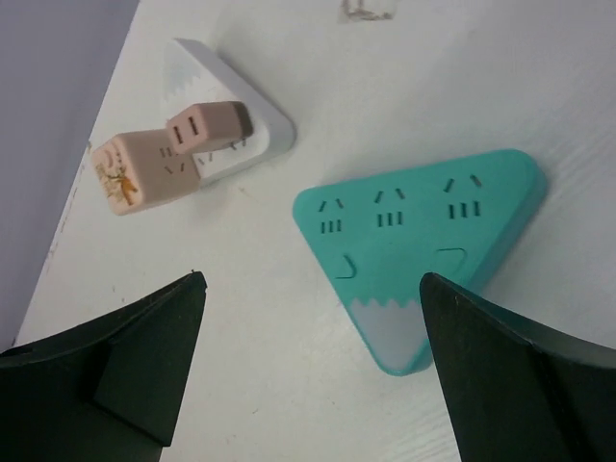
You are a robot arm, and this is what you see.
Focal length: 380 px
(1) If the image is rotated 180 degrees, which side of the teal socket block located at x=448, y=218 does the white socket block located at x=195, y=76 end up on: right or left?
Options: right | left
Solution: right
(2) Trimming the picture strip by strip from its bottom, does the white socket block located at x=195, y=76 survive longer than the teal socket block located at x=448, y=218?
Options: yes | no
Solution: yes
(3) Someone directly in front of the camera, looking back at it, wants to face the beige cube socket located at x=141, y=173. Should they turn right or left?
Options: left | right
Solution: right
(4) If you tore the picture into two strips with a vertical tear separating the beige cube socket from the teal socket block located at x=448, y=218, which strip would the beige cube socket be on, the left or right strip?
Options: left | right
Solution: left
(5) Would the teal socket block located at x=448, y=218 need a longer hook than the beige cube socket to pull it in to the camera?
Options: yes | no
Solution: no
